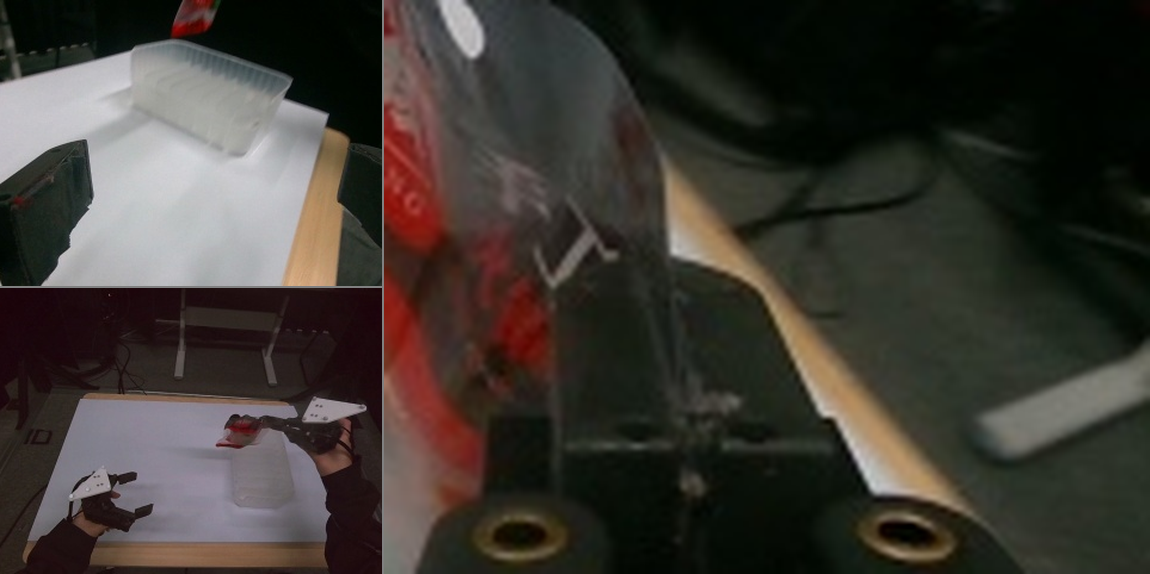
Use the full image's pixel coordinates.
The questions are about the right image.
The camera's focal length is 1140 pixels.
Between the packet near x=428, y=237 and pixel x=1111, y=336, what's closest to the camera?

the packet near x=428, y=237

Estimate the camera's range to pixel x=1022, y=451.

around 160.4 cm

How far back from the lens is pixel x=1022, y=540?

around 152.3 cm

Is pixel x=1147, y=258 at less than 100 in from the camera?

yep

